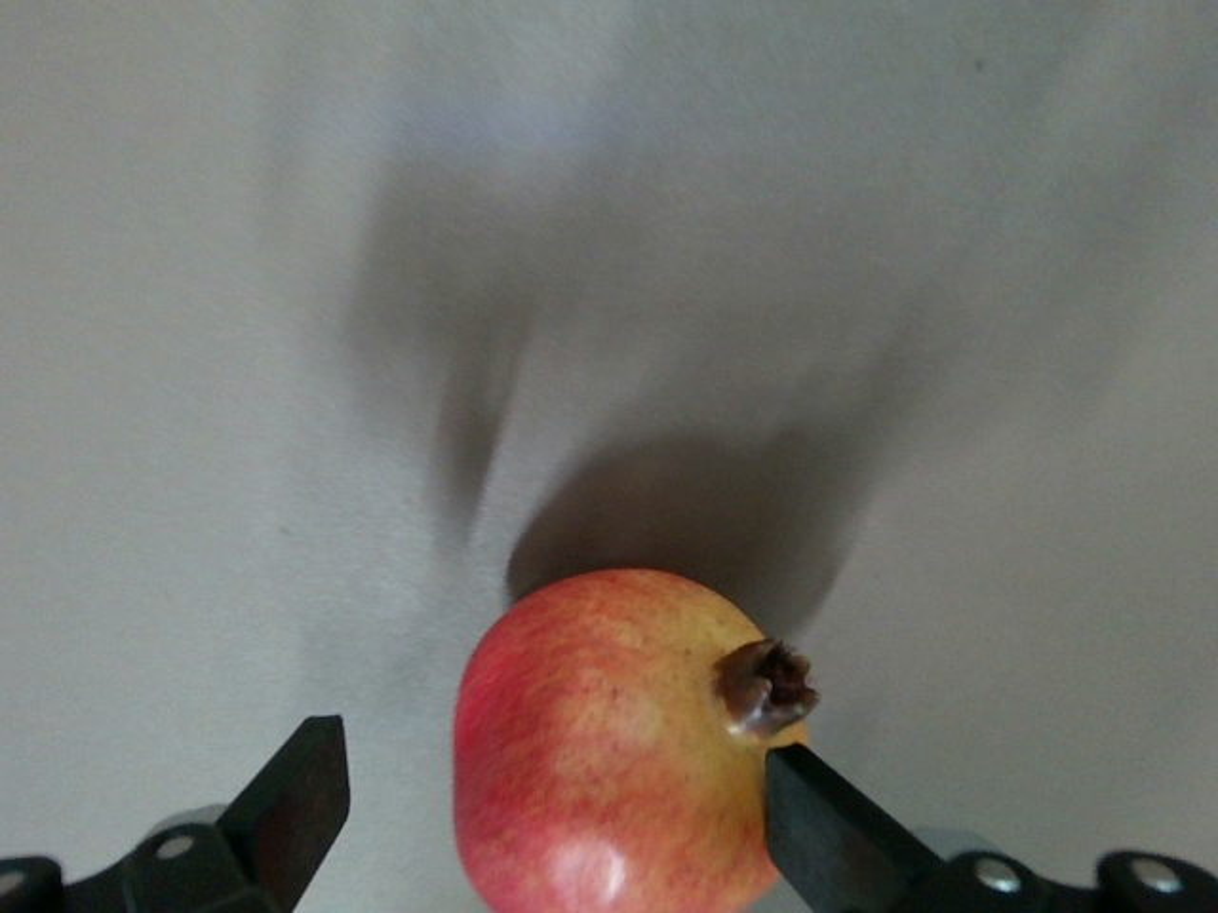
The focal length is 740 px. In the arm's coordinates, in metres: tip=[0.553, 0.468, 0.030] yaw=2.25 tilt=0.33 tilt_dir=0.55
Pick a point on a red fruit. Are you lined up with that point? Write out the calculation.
Red fruit: pixel (623, 704)
Going straight down, the gripper lands at: (565, 727)
Error right in the image ≈ 0.014 m
Error up in the image ≈ 0.030 m
Image right, in the arm's axes = (cos(yaw), sin(yaw)) = (cos(2.25), sin(2.25)) = (-0.628, 0.778)
Image up, in the arm's axes = (-sin(yaw), cos(yaw)) = (-0.778, -0.628)
Move = error right · image right + error up · image up = 0.014 · (-0.628, 0.778) + 0.030 · (-0.778, -0.628) = (-0.032, -0.008) m
Target = tip + move = (0.553, 0.468) + (-0.032, -0.008) = (0.521, 0.460) m
Length of the move = √((-0.032)² + (-0.008)²) = 0.033 m
Lined up (within 0.02 m)? 0.033 ≥ 0.02, so no
